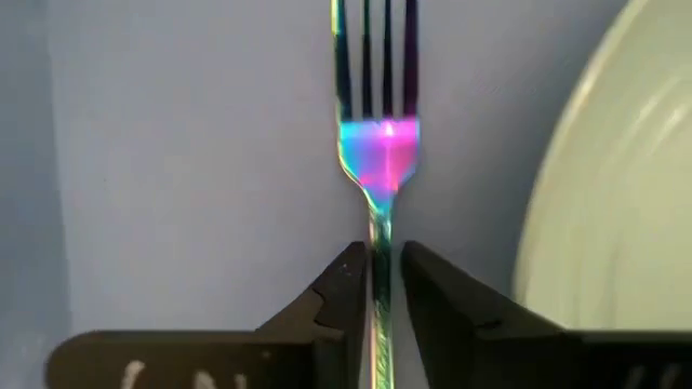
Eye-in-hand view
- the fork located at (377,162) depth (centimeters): 10
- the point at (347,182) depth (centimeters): 11
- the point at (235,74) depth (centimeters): 11
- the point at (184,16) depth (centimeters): 11
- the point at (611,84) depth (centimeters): 10
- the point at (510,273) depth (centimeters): 11
